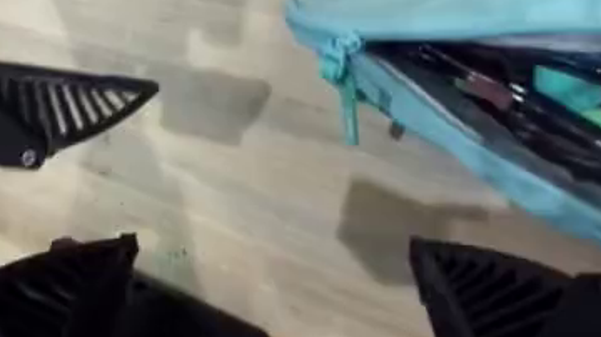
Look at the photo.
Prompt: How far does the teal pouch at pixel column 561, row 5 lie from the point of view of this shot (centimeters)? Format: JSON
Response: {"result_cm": 22.3}

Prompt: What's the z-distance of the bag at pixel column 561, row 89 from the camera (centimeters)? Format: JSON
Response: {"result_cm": 26.4}

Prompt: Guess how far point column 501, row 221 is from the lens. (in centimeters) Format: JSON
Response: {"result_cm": 32.3}

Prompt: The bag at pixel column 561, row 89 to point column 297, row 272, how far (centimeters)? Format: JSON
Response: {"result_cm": 19.0}

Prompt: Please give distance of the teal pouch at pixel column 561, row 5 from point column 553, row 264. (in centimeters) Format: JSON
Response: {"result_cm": 14.5}

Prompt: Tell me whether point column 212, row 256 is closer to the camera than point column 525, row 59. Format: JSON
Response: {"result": false}

